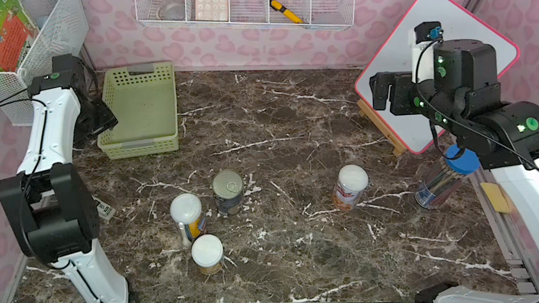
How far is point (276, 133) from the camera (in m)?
1.07
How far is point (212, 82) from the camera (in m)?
1.20
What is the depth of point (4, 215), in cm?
46.9
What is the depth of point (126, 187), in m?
0.96
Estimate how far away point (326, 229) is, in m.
0.89
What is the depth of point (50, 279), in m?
0.82
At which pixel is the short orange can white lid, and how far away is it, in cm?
(207, 249), 78.7 cm
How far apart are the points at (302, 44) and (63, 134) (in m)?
0.84
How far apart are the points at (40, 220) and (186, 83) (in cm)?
74.1
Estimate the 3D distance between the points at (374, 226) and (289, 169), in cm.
25.1
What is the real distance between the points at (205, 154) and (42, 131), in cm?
53.3
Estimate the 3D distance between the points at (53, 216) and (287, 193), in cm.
58.8
